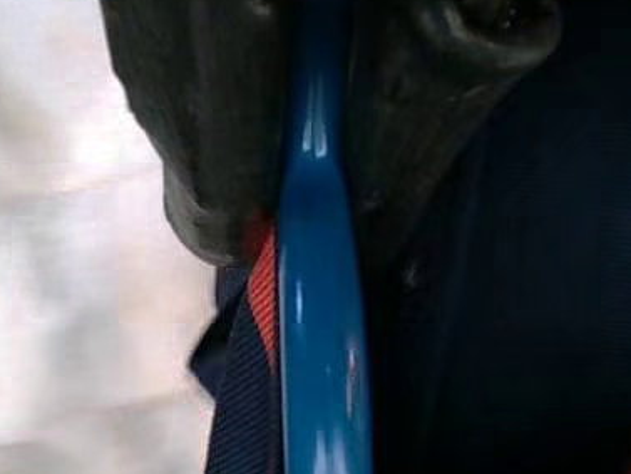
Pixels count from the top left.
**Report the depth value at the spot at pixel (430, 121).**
6.4 cm.

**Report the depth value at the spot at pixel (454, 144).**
6.7 cm.

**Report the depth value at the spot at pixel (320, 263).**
6.5 cm.

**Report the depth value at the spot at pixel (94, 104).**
71.9 cm.

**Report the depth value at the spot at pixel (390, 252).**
7.4 cm.

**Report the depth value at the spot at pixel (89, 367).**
79.0 cm.

